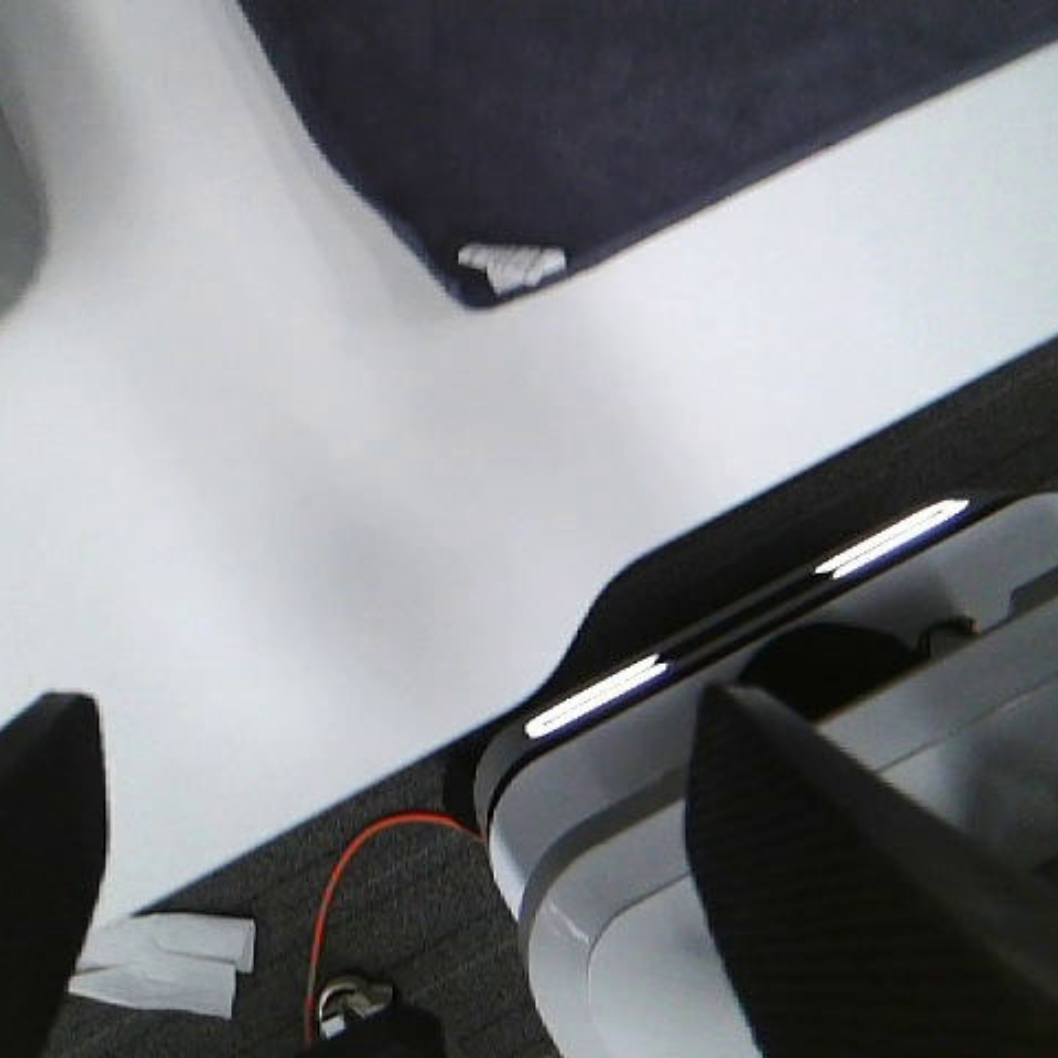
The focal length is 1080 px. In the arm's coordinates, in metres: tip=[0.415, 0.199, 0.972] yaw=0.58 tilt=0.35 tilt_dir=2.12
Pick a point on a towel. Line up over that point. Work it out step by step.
Towel: at (662, 109)
Going straight down, the gripper lands at: (370, 562)
Offset right in the picture ~ 0.096 m
Offset up in the picture ~ 0.155 m
Picture right, in the arm's axes = (cos(yaw), sin(yaw)) = (cos(0.58), sin(0.58)) = (0.836, 0.548)
Picture up, in the arm's axes = (-sin(yaw), cos(yaw)) = (-0.548, 0.836)
Move = offset right * picture right + offset up * picture up = 0.096 * (0.836, 0.548) + 0.155 * (-0.548, 0.836) = (-0.005, 0.182) m
New position = tip + move = (0.415, 0.199) + (-0.005, 0.182) = (0.410, 0.381) m
Distance to move = sqrt((-0.005)**2 + 0.182**2) = 0.182 m
Already lined up (within 0.02 m)? 0.182 >= 0.02, so no
